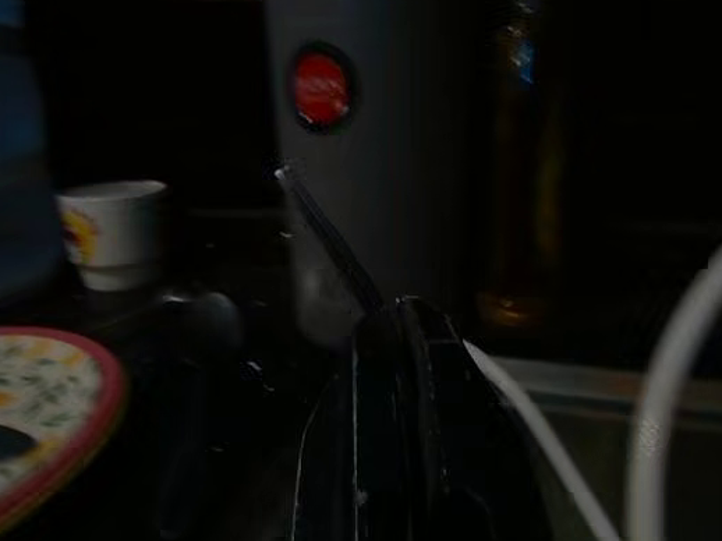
hey which is further back, the point at (x=502, y=248) or the point at (x=99, y=237)
=> The point at (x=99, y=237)
If you measured straight from the point at (x=99, y=237) to the point at (x=60, y=412) with a ruler, what would you get?
=> 21.2 centimeters
From the camera's viewpoint, is the point at (x=60, y=412) closer in than the point at (x=120, y=339)? Write 1 for yes and 0 for no.
=> 1
Estimate the distance that separates the point at (x=351, y=80) and the point at (x=502, y=248).
=> 14.8 centimeters
Please tell me the depth of the point at (x=351, y=80) as seen from the camera.
=> 28.8 centimeters
I'm checking: the point at (x=21, y=407) further than 20 centimeters from the camera? Write 1 for yes and 0 for no.
=> 1
Quick one: depth of the point at (x=407, y=413)?
=> 7.5 centimeters
